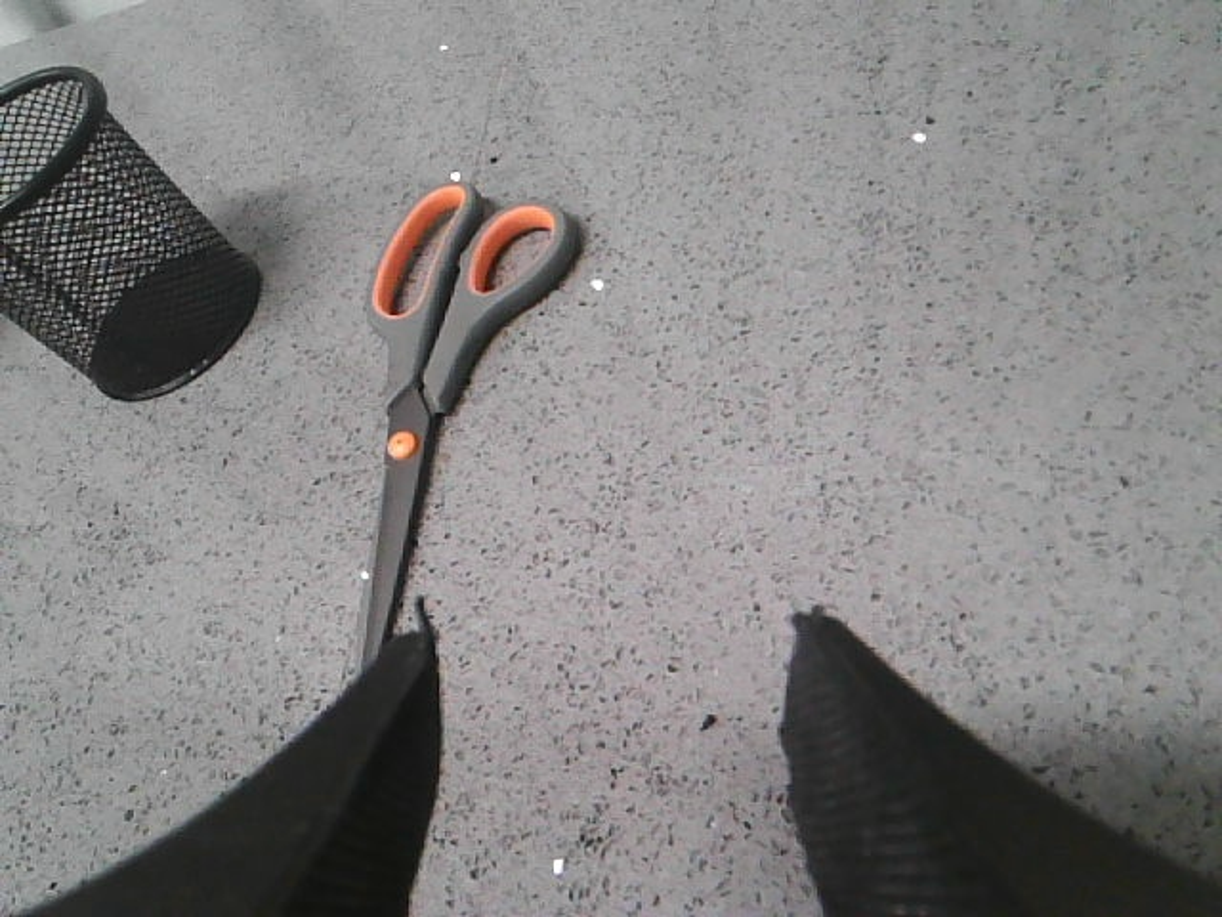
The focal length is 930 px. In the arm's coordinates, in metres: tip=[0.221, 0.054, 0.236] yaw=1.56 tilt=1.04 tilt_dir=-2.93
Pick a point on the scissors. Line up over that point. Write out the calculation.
Scissors: pixel (443, 329)
Going straight down, the gripper lands at: (823, 883)
Gap right in the picture ~ -0.102 m
Gap up in the picture ~ 0.186 m
Picture right, in the arm's axes = (cos(yaw), sin(yaw)) = (cos(1.56), sin(1.56)) = (0.011, 1.000)
Picture up, in the arm's axes = (-sin(yaw), cos(yaw)) = (-1.000, 0.011)
Move = gap right * picture right + gap up * picture up = -0.102 * (0.011, 1.000) + 0.186 * (-1.000, 0.011) = (-0.187, -0.100) m
New position = tip + move = (0.221, 0.054) + (-0.187, -0.100) = (0.034, -0.046) m
Distance to move = sqrt((-0.187)**2 + (-0.100)**2) = 0.212 m
Lined up before the move (within 0.02 m)? 0.212 >= 0.02, so no
